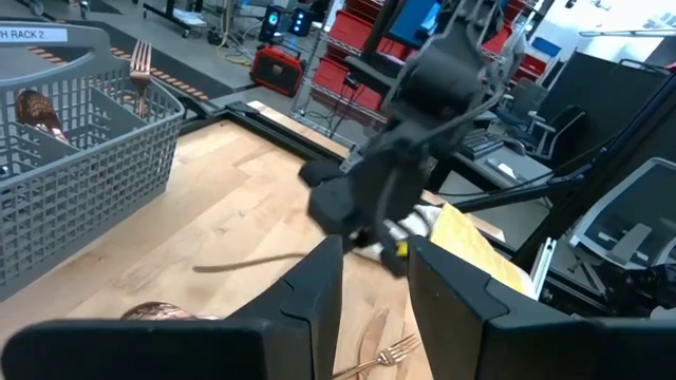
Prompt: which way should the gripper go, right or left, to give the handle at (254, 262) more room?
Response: right

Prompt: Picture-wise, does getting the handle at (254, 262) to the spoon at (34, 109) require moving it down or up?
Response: up

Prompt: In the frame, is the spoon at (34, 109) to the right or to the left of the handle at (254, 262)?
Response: left

